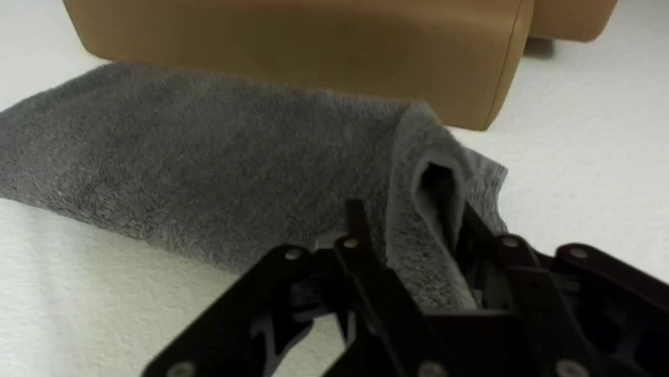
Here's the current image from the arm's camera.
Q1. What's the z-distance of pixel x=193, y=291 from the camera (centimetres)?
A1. 30.1

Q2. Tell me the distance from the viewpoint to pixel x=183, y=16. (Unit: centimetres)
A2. 44.8

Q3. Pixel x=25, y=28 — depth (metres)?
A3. 0.621

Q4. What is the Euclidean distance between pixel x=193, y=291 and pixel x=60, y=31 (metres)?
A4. 0.549

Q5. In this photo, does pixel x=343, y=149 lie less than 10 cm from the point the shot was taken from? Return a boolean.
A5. false

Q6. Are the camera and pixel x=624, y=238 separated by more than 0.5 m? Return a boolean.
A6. false

